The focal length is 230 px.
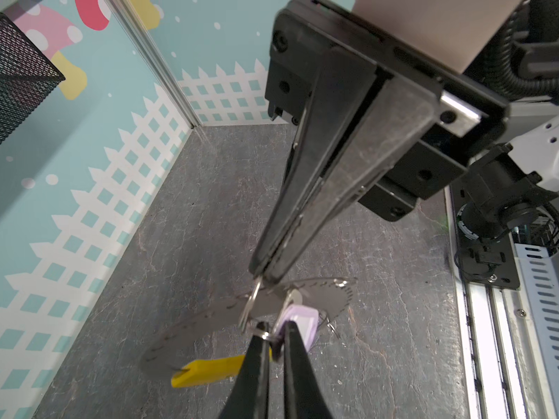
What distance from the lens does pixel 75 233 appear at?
52.1 centimetres

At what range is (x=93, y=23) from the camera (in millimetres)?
510

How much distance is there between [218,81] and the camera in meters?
0.673

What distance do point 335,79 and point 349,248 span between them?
0.401m

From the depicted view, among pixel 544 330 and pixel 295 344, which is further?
pixel 544 330

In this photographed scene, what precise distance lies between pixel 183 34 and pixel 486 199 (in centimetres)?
71.0

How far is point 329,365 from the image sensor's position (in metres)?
0.372

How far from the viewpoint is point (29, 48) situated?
0.300 m

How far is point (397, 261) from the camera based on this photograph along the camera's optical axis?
0.421 meters

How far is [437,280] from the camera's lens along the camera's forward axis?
15.39 inches

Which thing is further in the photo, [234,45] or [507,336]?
[234,45]

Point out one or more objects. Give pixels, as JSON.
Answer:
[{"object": "keyring", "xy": [207, 370]}, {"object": "silver ring", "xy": [248, 306]}]

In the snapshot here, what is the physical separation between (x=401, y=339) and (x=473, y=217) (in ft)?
0.704

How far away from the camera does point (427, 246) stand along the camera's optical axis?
0.420m

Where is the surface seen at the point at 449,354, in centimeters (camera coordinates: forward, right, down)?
(34.4, 24.2, 19.3)

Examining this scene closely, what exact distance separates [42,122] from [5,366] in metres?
0.437

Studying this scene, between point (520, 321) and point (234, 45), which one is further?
point (234, 45)

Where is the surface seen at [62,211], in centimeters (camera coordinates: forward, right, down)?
(49.5, -46.7, 0.4)
